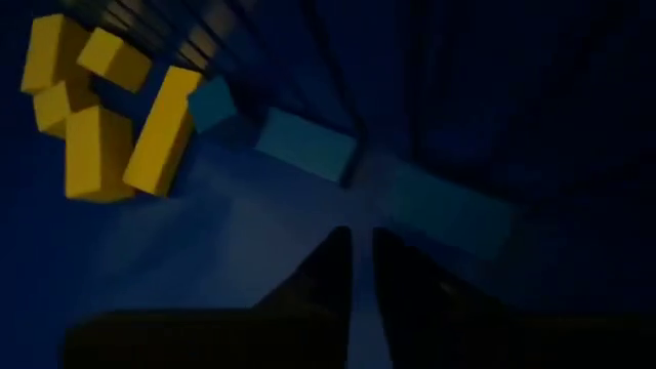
Suppose the left side of the image were blacked out. Would the long yellow block at <57, 37> be hidden?
A. no
B. yes
B.
Suppose the robot spins its wrist half a turn around the camera's viewing axis. Would the long yellow block at <57, 37> then appear right or left of the blue block at <297, 141>?
A. right
B. left
A.
Suppose a straight sweep across the picture passes the small yellow block at <110, 57> and then the blue block at <297, 141>. Does it end on the right or left side?
A. left
B. right
B.
To slide the small yellow block at <110, 57> to the horizontal centre of the photo, which way should it move, left or right?
A. right
B. left
A.
